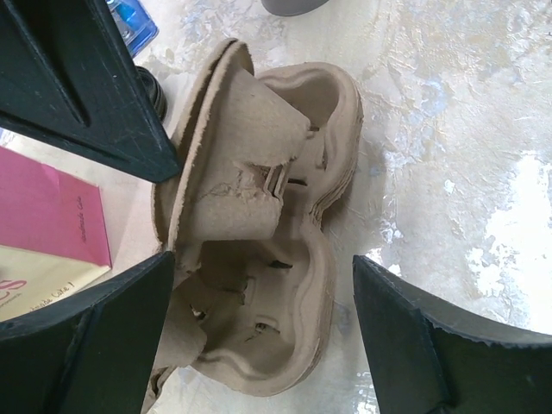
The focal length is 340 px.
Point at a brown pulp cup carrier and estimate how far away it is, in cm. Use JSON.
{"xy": [265, 142], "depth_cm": 13.9}
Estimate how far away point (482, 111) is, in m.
0.237
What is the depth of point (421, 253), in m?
0.226
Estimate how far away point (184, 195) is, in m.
0.133
